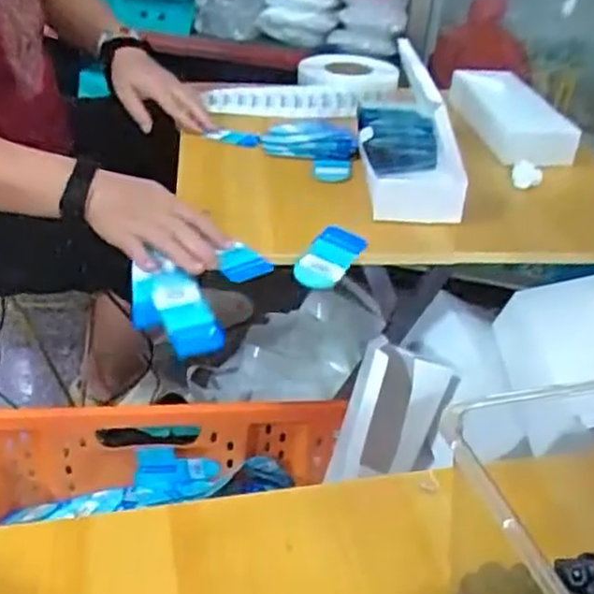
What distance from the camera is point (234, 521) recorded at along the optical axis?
0.44 meters

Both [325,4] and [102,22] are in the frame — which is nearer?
[102,22]

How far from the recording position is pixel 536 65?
1645 mm

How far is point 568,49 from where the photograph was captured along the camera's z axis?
1644mm

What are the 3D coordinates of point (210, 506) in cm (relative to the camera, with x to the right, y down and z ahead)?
(-5.5, 13.3, 44.9)

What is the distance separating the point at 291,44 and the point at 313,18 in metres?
0.08

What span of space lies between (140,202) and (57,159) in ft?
0.33

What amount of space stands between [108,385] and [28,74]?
51.6 cm

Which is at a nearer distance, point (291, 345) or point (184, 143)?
point (184, 143)

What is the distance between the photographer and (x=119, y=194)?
2.434 ft

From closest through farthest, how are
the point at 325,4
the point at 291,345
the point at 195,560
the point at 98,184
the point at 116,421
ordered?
the point at 195,560
the point at 98,184
the point at 116,421
the point at 291,345
the point at 325,4

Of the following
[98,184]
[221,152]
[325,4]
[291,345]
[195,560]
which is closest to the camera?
[195,560]

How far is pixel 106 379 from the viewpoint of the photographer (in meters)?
1.21

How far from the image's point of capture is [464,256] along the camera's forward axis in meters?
0.77

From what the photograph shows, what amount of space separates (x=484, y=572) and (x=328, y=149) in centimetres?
69.2

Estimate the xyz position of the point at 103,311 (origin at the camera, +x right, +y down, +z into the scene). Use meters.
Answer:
(-0.309, 0.025, 1.153)

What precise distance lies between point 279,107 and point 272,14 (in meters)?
0.62

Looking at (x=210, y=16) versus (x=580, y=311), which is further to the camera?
(x=210, y=16)

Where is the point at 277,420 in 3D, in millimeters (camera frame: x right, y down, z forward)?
(-25, 157, 908)

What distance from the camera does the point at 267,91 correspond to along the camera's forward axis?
106.0cm

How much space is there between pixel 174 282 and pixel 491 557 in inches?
16.85

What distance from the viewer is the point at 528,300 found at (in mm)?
819

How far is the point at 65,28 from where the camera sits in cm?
116.1
